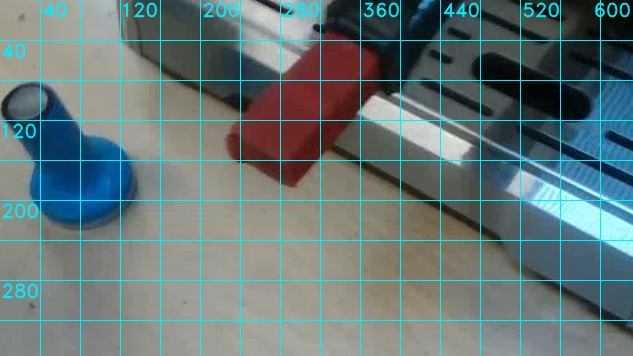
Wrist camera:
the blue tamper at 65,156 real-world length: 7.3 cm
